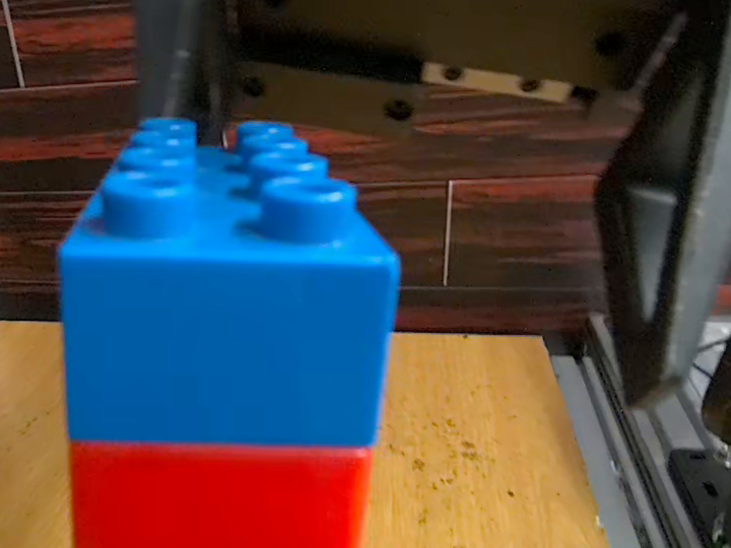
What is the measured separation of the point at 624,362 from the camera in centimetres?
17.6

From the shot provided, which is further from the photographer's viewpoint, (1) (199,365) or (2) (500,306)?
(2) (500,306)

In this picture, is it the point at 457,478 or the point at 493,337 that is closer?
the point at 457,478

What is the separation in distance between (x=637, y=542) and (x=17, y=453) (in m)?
0.493

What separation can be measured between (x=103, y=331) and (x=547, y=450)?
22.99 inches

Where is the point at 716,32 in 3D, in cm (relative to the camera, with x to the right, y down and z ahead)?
(6.6, -4.4, 16.0)

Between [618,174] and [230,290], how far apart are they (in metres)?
0.156

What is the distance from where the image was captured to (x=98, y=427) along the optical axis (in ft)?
0.211

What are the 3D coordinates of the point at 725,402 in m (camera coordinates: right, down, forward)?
(0.196, 0.071, 0.452)

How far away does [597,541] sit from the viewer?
0.522 metres

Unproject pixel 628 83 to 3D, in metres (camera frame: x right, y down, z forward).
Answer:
(0.059, -0.042, 0.186)

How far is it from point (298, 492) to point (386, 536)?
465 mm

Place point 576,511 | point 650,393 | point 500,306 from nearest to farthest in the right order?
point 650,393
point 576,511
point 500,306

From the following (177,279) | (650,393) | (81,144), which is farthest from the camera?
(81,144)

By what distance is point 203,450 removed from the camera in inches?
2.67

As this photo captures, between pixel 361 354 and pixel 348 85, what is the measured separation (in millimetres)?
132

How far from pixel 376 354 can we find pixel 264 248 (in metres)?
0.015

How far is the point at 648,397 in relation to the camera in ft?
0.543

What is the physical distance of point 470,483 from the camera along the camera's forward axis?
564 mm

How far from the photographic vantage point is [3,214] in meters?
0.745

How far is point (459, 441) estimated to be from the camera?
61.1cm

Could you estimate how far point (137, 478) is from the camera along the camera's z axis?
0.067m

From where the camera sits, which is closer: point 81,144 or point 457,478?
point 457,478
